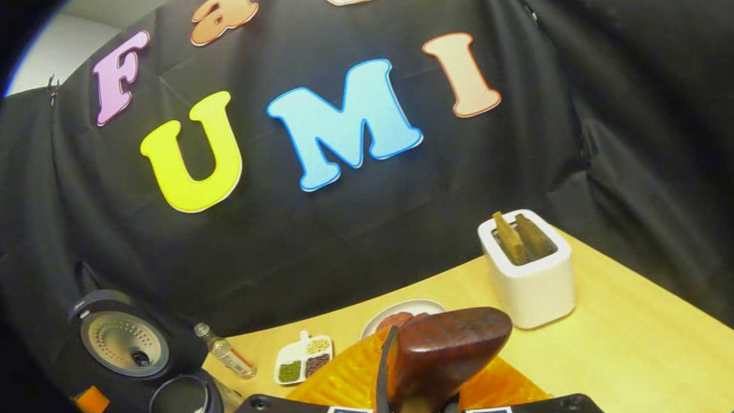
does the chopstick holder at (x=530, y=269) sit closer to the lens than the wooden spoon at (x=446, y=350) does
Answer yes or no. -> no
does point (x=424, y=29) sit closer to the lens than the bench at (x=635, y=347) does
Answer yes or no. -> no
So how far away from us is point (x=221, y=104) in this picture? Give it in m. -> It's 0.694 m away.
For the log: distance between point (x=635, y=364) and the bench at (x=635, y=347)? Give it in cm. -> Estimated: 3.9 cm.
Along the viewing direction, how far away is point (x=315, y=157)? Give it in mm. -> 763 mm from the camera.
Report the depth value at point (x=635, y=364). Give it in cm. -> It's about 23.0 cm away.
